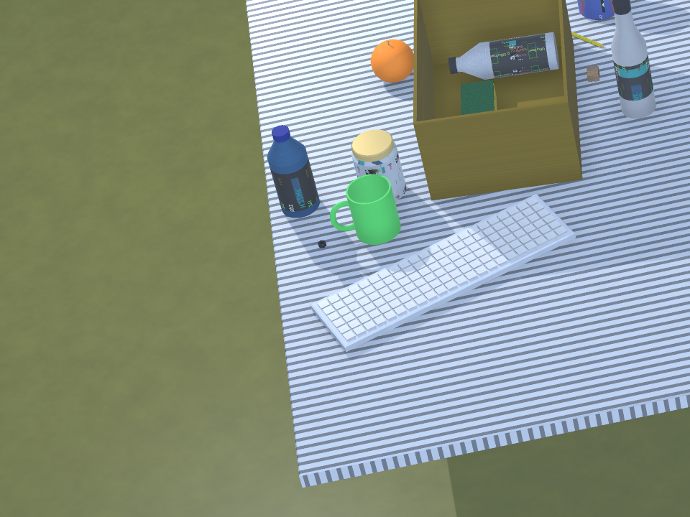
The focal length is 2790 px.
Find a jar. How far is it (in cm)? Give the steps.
Position in the image: (379, 159)
Edge pixels: (355, 172), (399, 161)
Size in pixels = sqrt((399 - 355)**2 + (172 - 161)**2) = 45 px
Real size ~ 7.7 cm
Depth = focal length * real size / size in pixels = 2790 * 7.7 / 45 = 477.4 cm
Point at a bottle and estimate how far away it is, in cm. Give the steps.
Position in the image: (509, 57)
Edge pixels: (449, 66), (557, 50)
Size in pixels = sqrt((557 - 449)**2 + (66 - 50)**2) = 109 px
Real size ~ 19.4 cm
Depth = focal length * real size / size in pixels = 2790 * 19.4 / 109 = 496.6 cm
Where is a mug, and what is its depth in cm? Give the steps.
Position in the image: (370, 210)
Edge pixels: (354, 179), (371, 244)
Size in pixels = sqrt((371 - 354)**2 + (244 - 179)**2) = 67 px
Real size ~ 11.3 cm
Depth = focal length * real size / size in pixels = 2790 * 11.3 / 67 = 470.6 cm
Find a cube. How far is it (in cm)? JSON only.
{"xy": [593, 74], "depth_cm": 489.8}
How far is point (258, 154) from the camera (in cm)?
609.5
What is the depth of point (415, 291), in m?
4.565
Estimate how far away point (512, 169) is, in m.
4.706
